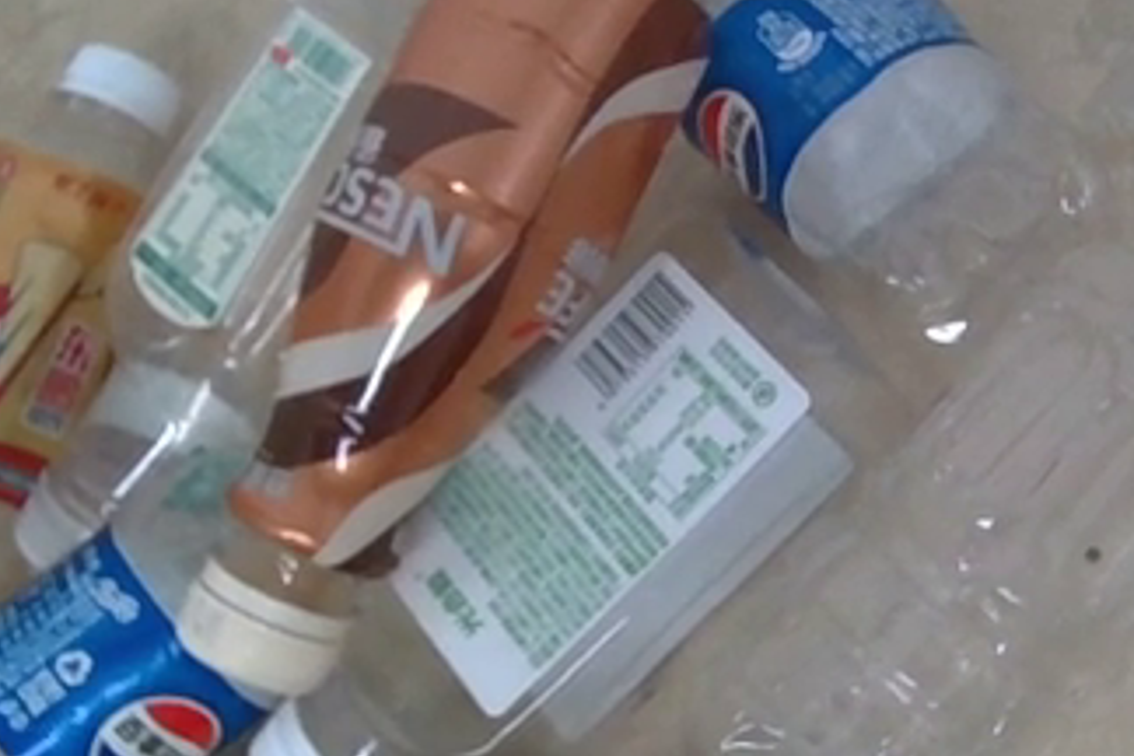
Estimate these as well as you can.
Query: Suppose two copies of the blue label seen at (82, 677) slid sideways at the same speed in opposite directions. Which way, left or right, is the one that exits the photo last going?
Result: right
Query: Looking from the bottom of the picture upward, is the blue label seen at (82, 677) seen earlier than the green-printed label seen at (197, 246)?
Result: yes
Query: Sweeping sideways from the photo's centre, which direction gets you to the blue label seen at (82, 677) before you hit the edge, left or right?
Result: left
